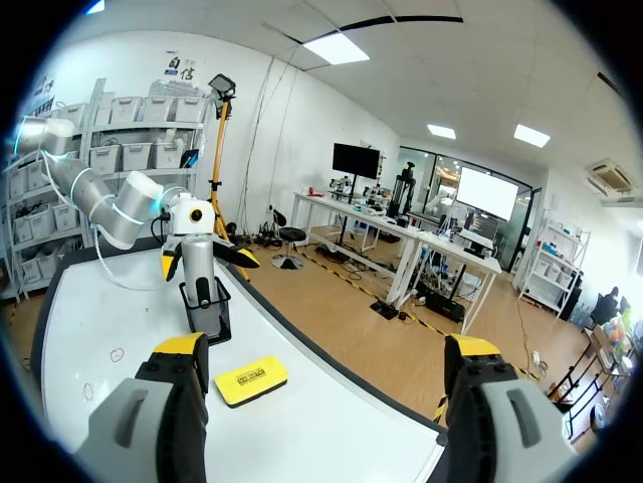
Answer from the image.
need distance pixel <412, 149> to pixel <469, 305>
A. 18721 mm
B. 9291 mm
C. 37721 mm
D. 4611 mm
D. 4611 mm
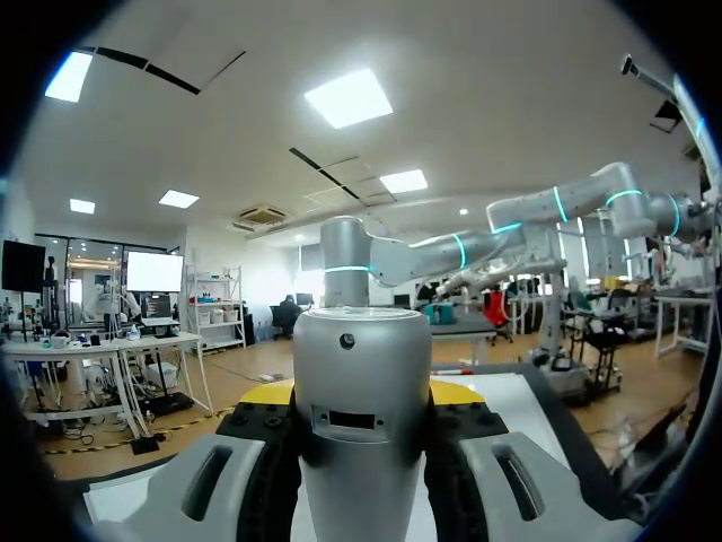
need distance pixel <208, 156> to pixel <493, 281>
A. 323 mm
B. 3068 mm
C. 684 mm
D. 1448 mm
B. 3068 mm
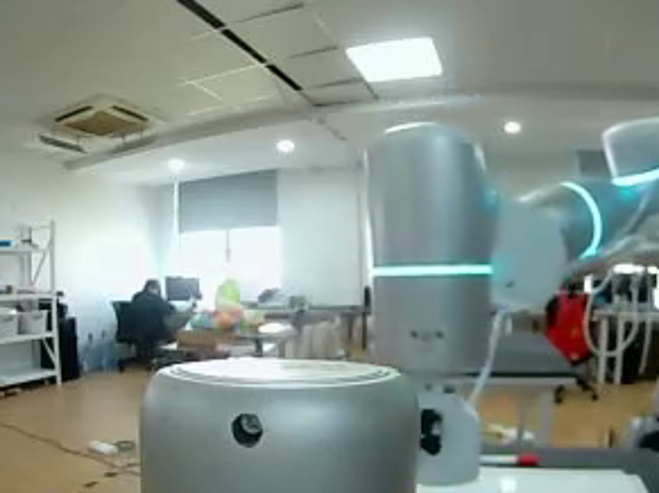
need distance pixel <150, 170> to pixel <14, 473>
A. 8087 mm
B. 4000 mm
B. 4000 mm
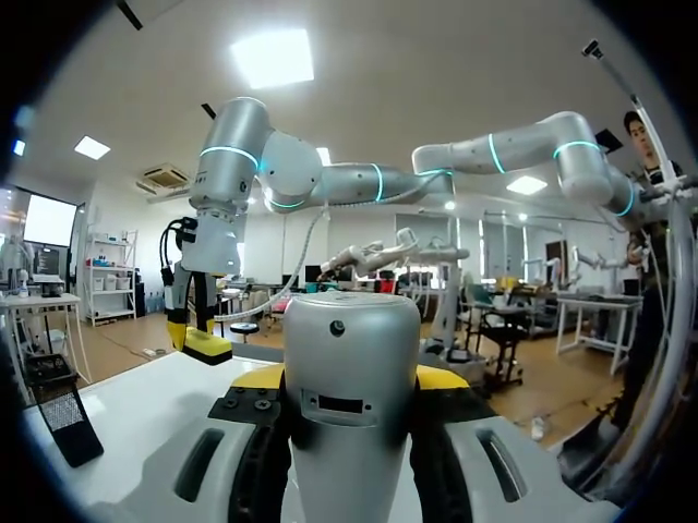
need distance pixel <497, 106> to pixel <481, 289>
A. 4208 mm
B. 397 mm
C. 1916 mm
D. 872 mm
C. 1916 mm
